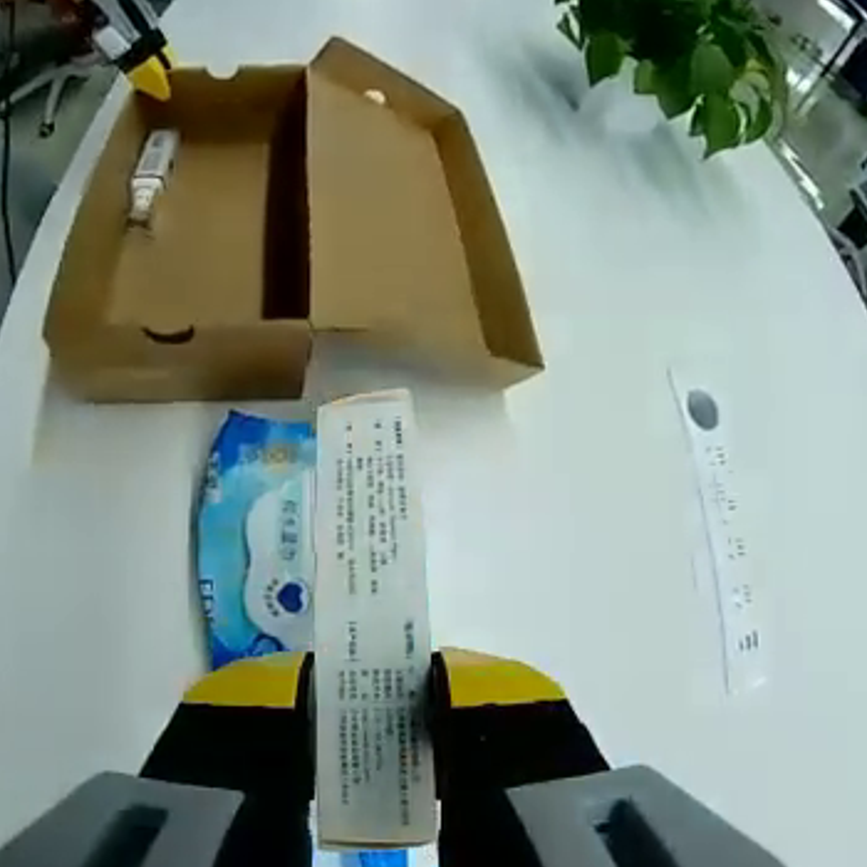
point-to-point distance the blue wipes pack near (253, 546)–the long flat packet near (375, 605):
6.5in
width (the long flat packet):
1.0in
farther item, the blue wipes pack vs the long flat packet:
the blue wipes pack
